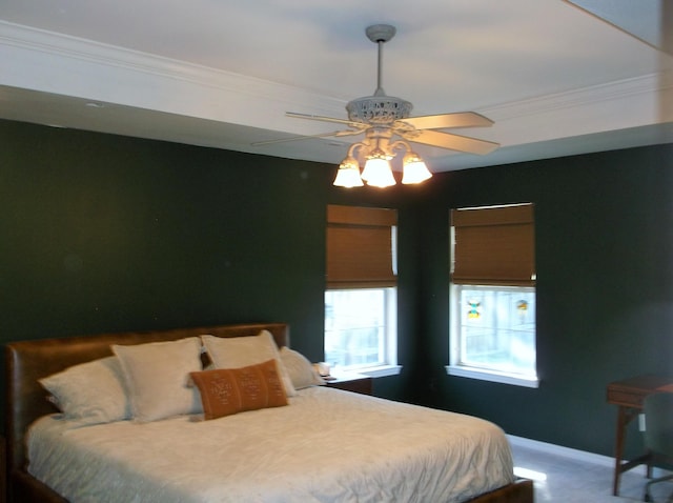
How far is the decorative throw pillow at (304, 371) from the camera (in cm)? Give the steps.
Edges: (286, 346), (305, 388)
True size ≈ 31.8 cm
Apparent size = √((305 − 286)² + (388 − 346)²) = 46 px
Focal length ≈ 630 px
Depth = focal length × true size / apparent size = 630 × 31.8 / 46 = 435.5 cm
